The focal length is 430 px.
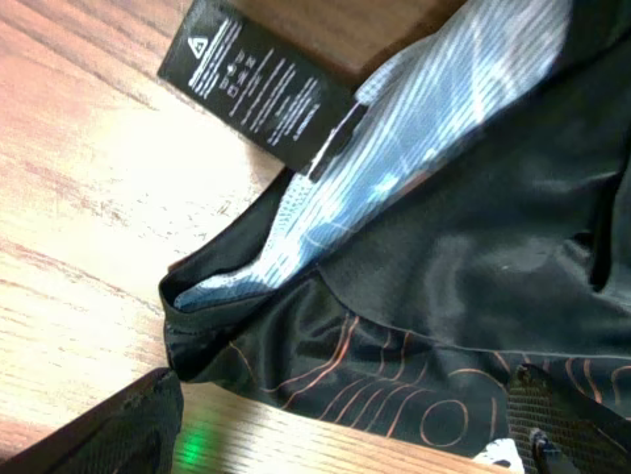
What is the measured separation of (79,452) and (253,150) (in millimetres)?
104

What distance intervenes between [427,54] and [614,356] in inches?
6.18

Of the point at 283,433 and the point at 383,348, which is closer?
the point at 383,348

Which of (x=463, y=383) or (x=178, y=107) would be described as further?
(x=463, y=383)

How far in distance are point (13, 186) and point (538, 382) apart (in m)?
0.169

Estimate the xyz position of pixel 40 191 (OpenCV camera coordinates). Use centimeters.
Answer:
(-9.5, -1.6, 15.4)

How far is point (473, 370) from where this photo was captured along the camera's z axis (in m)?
0.188

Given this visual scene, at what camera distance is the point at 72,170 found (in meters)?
0.150

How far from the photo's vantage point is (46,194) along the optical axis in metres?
0.154

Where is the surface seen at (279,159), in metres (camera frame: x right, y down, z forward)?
(-0.011, -0.025, 0.141)

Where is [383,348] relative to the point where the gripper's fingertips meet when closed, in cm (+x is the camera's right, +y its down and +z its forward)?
(2.3, 1.4, 8.6)

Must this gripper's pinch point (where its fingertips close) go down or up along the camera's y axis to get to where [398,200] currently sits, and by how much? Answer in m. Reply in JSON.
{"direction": "up", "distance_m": 0.047}

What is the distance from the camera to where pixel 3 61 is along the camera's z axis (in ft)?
0.440

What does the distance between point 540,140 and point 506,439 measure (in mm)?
152

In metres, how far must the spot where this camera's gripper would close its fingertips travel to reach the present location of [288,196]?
0.072

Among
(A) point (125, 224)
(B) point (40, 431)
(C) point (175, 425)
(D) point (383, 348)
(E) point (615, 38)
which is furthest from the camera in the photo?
(B) point (40, 431)

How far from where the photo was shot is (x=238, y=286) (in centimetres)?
16.5

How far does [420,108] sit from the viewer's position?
0.132 metres

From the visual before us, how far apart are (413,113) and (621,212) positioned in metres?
0.092

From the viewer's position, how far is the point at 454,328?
0.571 feet

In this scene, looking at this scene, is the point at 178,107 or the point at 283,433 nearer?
the point at 178,107

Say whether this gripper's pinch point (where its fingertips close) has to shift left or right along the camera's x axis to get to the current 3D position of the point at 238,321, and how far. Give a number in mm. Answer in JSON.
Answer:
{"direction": "left", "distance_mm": 37}

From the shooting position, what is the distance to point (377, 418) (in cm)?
20.2

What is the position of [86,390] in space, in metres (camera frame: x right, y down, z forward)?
(-0.102, 0.069, 0.197)

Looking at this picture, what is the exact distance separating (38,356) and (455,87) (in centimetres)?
19.6

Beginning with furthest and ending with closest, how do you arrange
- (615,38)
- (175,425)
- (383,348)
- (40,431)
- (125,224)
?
(40,431)
(383,348)
(125,224)
(615,38)
(175,425)

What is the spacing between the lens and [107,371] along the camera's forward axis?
192 millimetres
